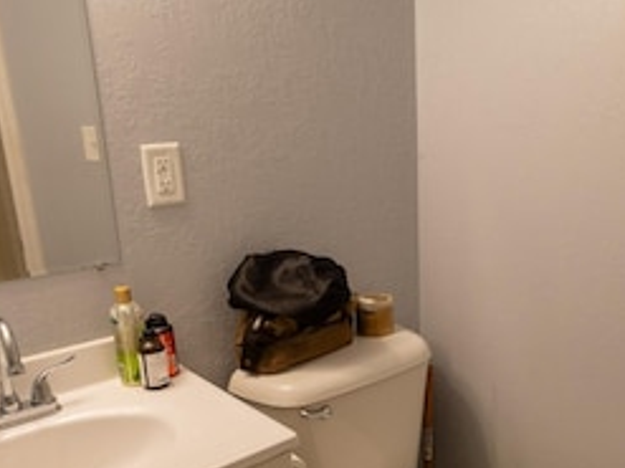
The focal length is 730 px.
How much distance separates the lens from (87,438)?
140 centimetres

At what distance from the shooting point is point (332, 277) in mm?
1652

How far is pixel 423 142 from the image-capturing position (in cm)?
191

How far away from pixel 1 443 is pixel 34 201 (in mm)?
434

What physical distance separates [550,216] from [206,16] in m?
0.84

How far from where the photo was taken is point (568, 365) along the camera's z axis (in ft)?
5.25

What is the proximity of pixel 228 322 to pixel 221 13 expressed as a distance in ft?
2.14

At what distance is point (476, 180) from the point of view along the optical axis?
5.81ft

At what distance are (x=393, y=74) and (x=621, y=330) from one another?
85 centimetres

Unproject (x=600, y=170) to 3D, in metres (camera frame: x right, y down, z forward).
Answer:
(0.61, -0.13, 1.45)

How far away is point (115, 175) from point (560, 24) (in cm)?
95

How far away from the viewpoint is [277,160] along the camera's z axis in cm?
172

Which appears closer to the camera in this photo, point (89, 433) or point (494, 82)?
point (89, 433)

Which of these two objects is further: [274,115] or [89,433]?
[274,115]

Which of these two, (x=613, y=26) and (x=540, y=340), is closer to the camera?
(x=613, y=26)

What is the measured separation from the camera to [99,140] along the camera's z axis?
1513 mm

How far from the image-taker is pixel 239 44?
5.37 feet

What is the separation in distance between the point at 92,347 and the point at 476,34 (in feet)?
3.52

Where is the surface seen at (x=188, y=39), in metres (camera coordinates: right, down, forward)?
(-0.23, -0.38, 1.58)

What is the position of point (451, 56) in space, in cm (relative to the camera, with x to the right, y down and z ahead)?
(35, -43, 178)

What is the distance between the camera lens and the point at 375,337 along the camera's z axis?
1740 mm
